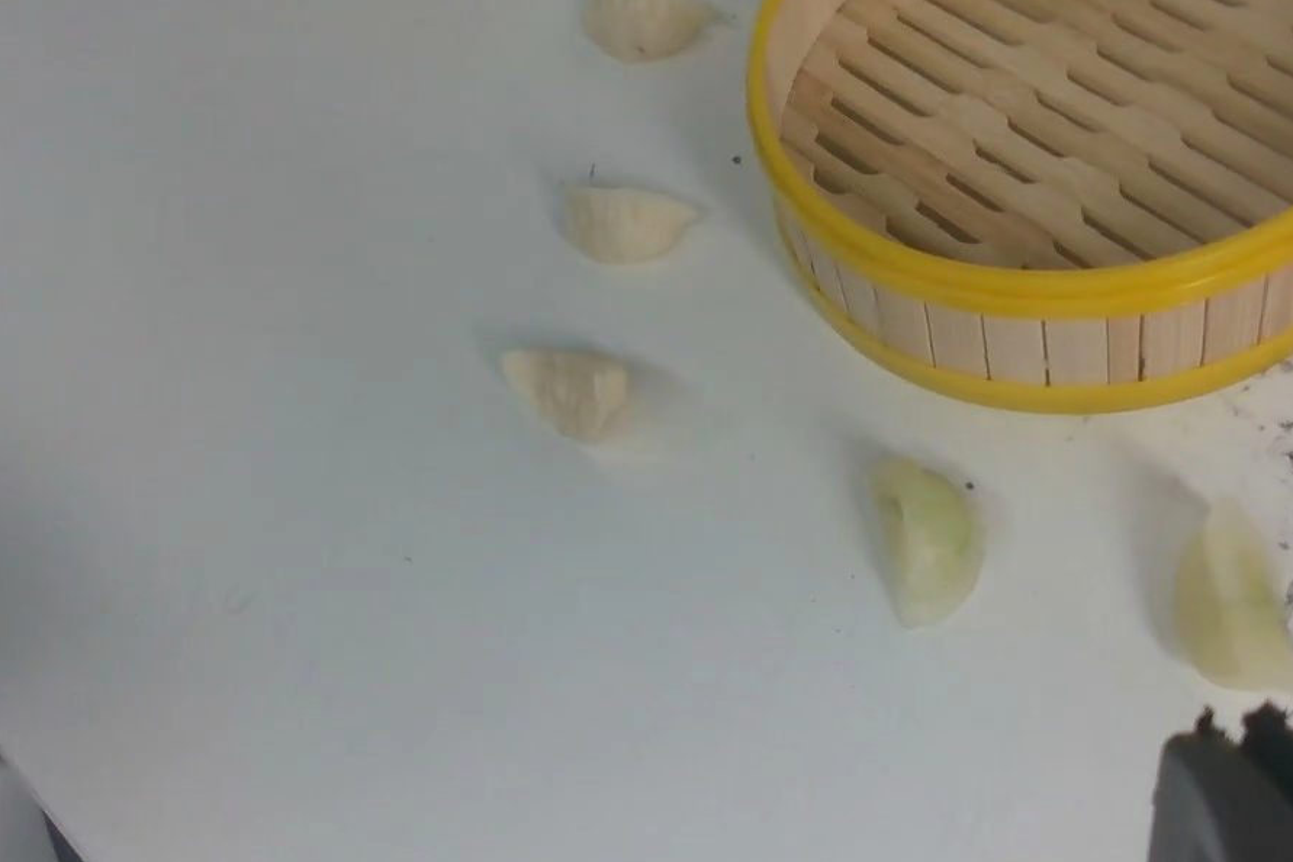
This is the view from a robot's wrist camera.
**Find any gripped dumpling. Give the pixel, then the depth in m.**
I can't find the gripped dumpling in this picture.

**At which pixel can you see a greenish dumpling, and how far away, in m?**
(1232, 601), 0.37 m

